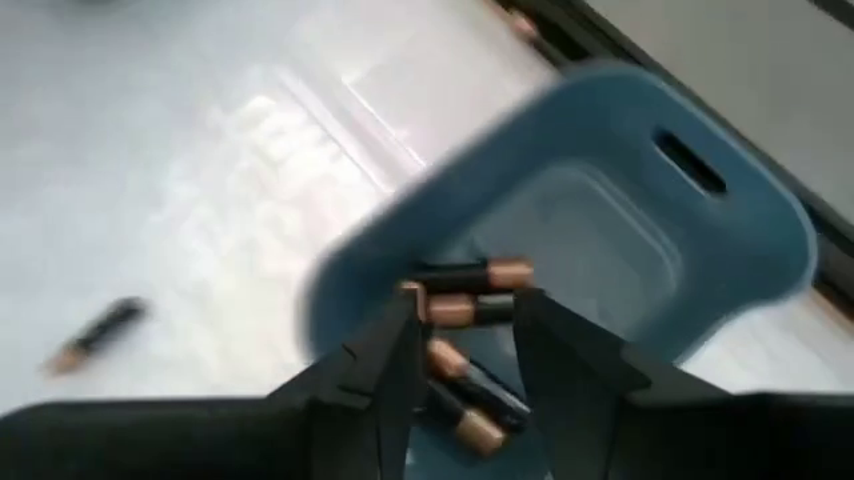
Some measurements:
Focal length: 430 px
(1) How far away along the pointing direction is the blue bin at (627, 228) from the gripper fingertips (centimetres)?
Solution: 8.4
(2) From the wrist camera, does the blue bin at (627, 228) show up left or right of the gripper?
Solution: right
